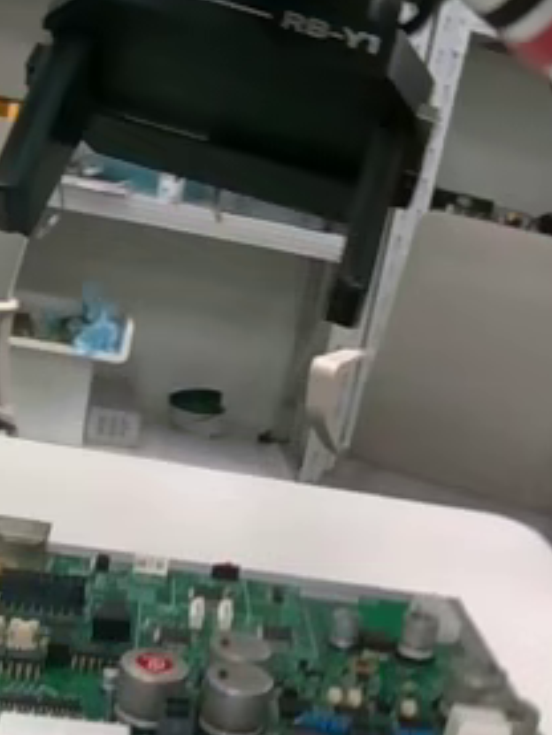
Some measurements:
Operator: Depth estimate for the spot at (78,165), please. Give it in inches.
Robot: Roughly 108.9 inches from the viewpoint.
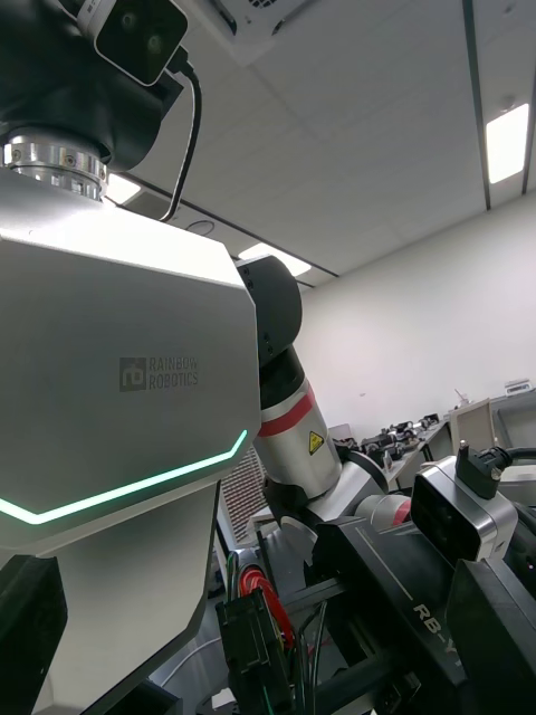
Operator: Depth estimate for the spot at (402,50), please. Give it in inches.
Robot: Roughly 94.2 inches from the viewpoint.
